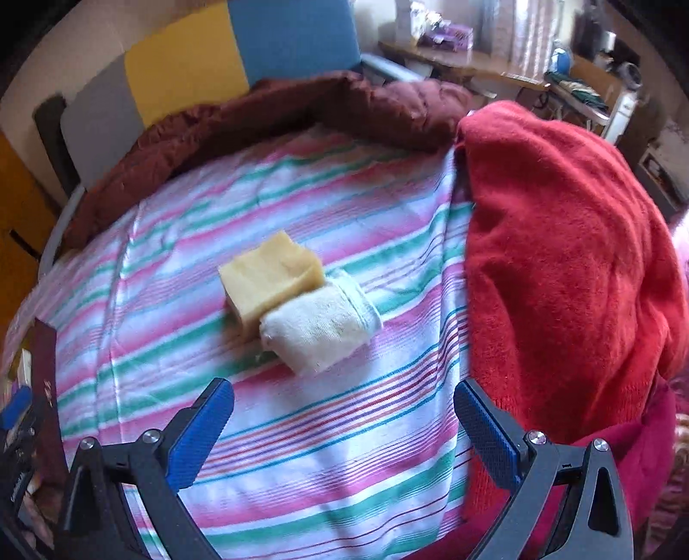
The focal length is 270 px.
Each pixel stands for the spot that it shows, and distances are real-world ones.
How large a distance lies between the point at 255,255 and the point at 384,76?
2.333 ft

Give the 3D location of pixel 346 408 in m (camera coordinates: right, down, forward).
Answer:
(0.002, 0.075, 0.176)

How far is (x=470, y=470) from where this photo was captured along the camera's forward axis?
138 mm

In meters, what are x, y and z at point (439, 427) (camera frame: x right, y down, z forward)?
(0.066, 0.087, 0.159)

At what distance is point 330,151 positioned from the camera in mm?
313

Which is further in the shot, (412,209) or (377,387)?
(412,209)

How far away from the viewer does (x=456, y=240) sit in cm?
23.2

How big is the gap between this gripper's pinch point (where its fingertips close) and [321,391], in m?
0.065

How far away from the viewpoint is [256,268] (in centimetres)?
19.6

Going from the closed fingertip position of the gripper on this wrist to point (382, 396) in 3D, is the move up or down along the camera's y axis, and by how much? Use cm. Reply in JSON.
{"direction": "down", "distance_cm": 3.1}

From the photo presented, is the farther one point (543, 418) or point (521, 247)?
point (521, 247)

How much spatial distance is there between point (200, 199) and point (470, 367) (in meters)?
0.358

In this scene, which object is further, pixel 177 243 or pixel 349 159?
pixel 349 159

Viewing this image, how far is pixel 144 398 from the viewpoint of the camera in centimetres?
18.5

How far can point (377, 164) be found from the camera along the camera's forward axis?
0.294m

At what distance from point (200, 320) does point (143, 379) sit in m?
0.088

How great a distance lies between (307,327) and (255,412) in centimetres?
8.2

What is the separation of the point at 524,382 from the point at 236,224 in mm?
310

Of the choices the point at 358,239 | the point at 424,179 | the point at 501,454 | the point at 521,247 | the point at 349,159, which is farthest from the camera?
the point at 349,159

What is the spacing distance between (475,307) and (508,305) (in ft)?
0.088

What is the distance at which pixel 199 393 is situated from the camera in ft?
0.618

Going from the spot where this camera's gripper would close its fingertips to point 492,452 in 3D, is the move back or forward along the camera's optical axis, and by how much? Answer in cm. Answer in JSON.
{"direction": "back", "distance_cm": 6.0}

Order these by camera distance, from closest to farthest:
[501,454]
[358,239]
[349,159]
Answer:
[501,454] < [358,239] < [349,159]

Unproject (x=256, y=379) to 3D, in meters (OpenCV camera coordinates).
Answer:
(-0.067, 0.061, 0.192)

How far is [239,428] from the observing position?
0.572 feet

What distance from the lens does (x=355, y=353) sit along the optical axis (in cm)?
19.7

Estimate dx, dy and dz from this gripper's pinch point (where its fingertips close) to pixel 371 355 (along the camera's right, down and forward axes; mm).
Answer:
(20, 4, 65)
